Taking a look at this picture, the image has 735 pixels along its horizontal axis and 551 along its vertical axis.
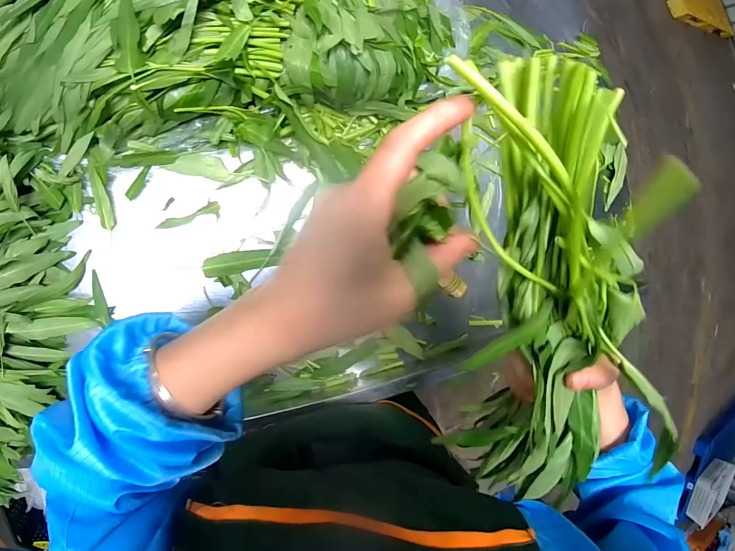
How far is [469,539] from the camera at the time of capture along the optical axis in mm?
210

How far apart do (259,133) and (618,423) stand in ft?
1.503

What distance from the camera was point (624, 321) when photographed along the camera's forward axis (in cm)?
22.9

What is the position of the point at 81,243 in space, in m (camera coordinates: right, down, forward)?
(-0.356, -0.042, 0.396)

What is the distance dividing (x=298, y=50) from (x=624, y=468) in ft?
1.684

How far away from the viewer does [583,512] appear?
11.93 inches

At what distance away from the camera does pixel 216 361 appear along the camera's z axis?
0.635 ft

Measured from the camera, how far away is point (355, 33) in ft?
1.089

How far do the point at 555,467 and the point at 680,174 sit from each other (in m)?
2.250

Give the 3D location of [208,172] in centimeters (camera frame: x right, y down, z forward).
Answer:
(-18.2, -12.0, 41.8)

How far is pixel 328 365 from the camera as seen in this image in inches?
19.38

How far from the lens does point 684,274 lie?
5.739 feet

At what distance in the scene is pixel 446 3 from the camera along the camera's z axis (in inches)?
17.83

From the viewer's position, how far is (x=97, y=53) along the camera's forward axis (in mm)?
274

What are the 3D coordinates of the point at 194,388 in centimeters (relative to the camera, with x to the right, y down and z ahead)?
(-9.5, 6.2, 19.6)

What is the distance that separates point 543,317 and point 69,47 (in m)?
0.488
